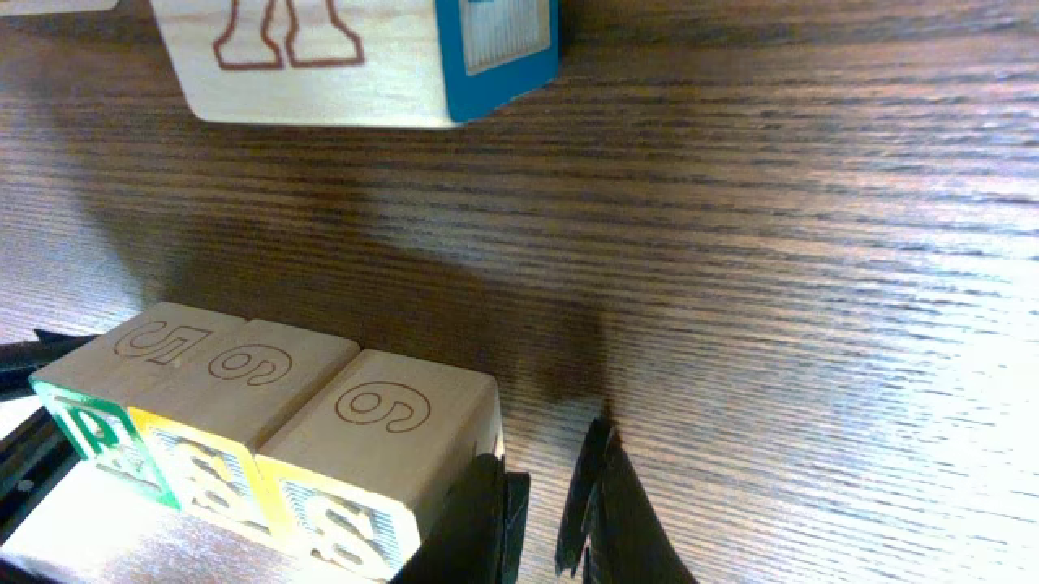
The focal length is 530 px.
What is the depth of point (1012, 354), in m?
0.064
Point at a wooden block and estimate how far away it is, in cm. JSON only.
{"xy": [206, 414], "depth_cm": 9.1}
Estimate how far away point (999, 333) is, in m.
0.064
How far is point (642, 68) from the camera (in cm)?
6.5
